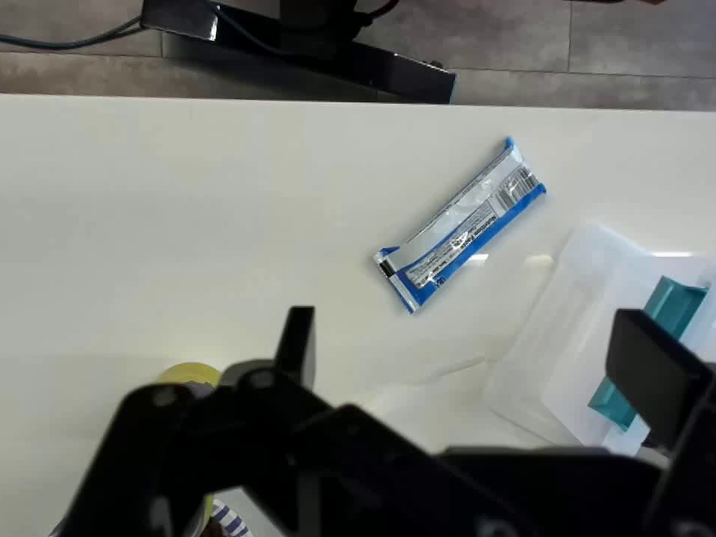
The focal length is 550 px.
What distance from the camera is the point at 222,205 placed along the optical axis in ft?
1.23

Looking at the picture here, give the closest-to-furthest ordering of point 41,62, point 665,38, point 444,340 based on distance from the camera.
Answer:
1. point 444,340
2. point 41,62
3. point 665,38

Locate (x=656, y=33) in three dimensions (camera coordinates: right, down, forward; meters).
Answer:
(0.700, -0.552, 1.288)

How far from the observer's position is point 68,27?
113.5 centimetres

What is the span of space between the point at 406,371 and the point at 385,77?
85.4 cm

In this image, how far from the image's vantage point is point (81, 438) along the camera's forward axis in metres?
0.38

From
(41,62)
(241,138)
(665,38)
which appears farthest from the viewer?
(665,38)

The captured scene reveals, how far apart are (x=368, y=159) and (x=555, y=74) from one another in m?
1.05

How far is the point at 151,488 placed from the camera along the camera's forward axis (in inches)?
3.31

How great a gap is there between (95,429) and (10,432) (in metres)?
0.06

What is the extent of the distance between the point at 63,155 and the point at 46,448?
0.660ft

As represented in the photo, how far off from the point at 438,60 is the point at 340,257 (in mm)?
961

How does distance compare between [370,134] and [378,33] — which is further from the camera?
[378,33]

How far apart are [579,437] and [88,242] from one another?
1.292 ft

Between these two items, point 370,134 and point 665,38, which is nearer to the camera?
point 370,134

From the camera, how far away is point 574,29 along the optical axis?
125.7 cm

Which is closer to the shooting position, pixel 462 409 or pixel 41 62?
pixel 462 409

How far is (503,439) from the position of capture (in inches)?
16.80

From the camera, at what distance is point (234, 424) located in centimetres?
11.1

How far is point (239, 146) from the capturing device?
0.37m

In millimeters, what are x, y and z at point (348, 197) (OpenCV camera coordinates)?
(-7, -50, 387)

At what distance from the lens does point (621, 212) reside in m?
0.42

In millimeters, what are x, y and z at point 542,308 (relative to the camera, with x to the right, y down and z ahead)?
(140, 30, 417)
